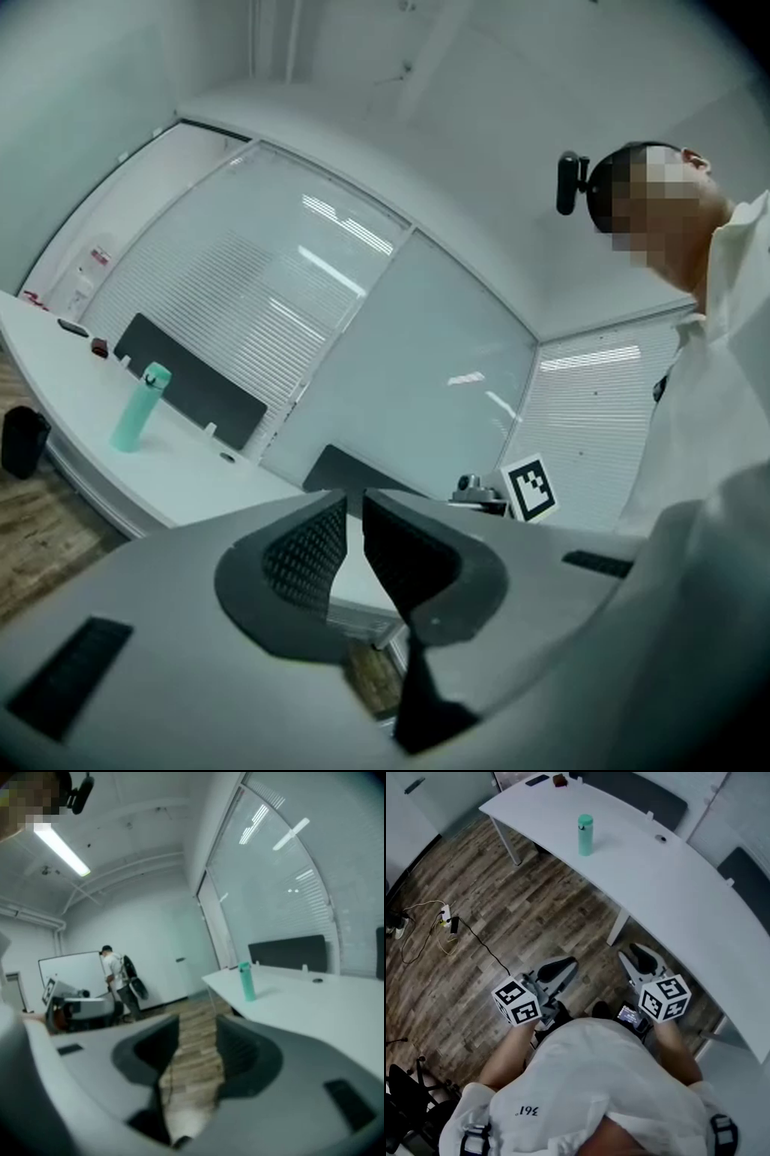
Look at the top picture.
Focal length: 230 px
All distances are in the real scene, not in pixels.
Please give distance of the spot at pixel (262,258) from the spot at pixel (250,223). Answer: About 25.4 centimeters.
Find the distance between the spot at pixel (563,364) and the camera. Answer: 145.5 centimeters from the camera.
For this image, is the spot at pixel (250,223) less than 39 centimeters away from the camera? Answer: no
